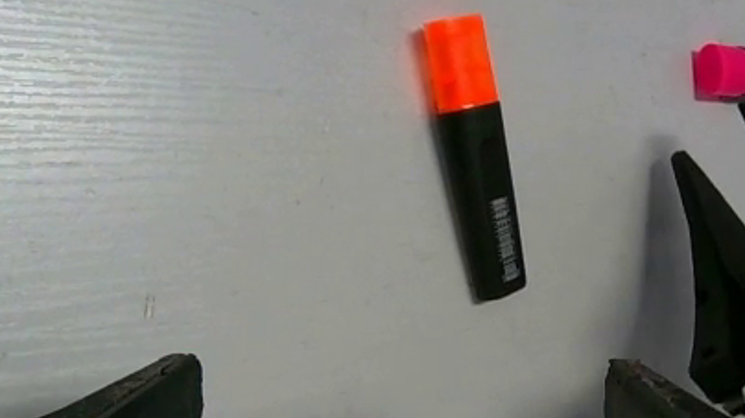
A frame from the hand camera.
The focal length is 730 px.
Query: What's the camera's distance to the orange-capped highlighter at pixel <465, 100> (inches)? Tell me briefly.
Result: The orange-capped highlighter at pixel <465, 100> is at a depth of 10.2 inches.
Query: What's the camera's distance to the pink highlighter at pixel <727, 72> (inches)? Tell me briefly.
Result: The pink highlighter at pixel <727, 72> is at a depth of 14.8 inches.
